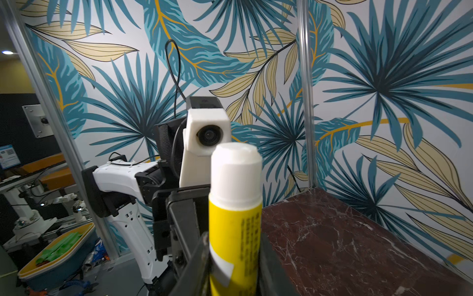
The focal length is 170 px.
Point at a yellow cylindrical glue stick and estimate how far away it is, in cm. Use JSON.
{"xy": [235, 196], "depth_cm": 6.7}
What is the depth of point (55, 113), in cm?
55.6
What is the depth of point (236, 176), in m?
0.07
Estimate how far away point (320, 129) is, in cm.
81.5
